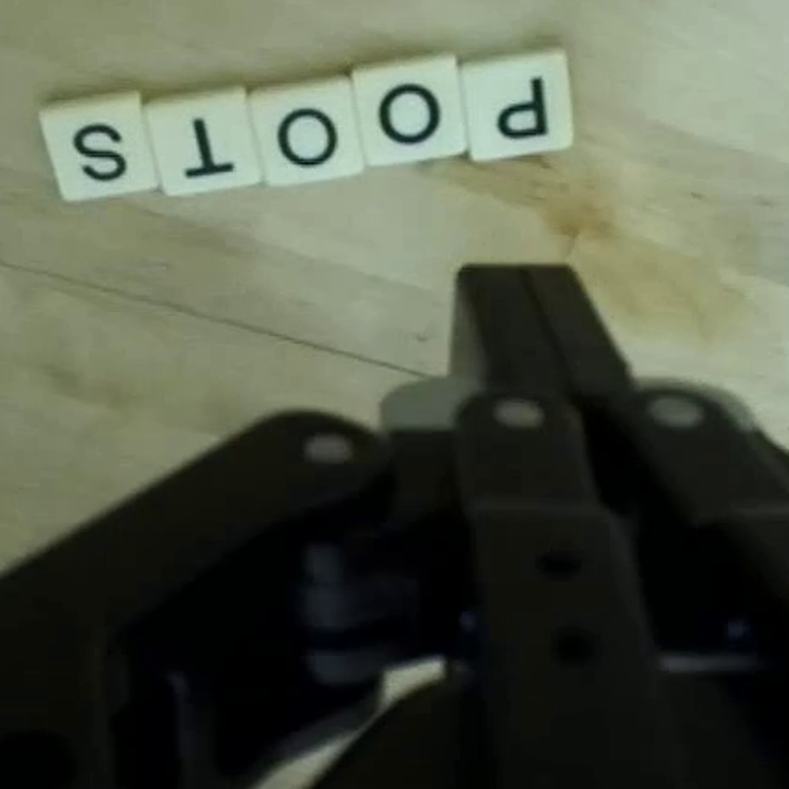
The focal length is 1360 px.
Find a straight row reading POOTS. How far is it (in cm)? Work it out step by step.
Location: (307, 133)
Endpoints: (50, 156), (570, 96)
Apparent size = sqrt((570 - 50)**2 + (156 - 96)**2) = 523 px
Actual size ~ 9.3 cm
Depth = focal length * actual size / apparent size = 1360 * 9.3 / 523 = 24.2 cm
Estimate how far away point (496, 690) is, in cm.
8.3
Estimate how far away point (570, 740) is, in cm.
7.7
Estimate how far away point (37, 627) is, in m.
0.096
